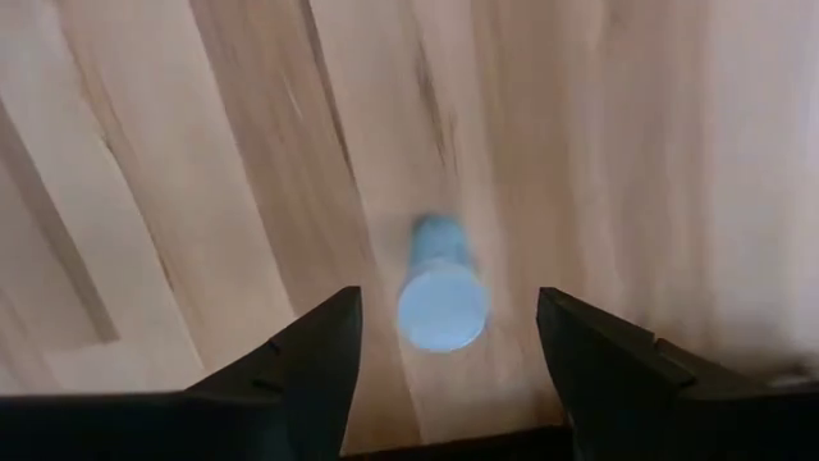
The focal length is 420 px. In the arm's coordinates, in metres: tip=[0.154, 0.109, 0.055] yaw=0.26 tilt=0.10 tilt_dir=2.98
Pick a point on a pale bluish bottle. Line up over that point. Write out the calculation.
Pale bluish bottle: pixel (440, 301)
Spot straight below the gripper: (457, 284)
Error right in the image ≈ -0.004 m
Error up in the image ≈ -0.005 m
Image right, in the arm's axes = (cos(yaw), sin(yaw)) = (cos(0.26), sin(0.26)) = (0.966, 0.257)
Image up, in the arm's axes = (-sin(yaw), cos(yaw)) = (-0.257, 0.966)
Move = error right × image right + error up × image up = -0.004 × (0.966, 0.257) + (-0.005) × (-0.257, 0.966) = (-0.003, -0.006) m
Goal = tip + move = (0.154, 0.109) + (-0.003, -0.006) = (0.151, 0.103) m
Distance to move = √((-0.003)² + (-0.006)²) = 0.007 m
Lined up before moving (within 0.02 m)? 0.007 < 0.02, so yes
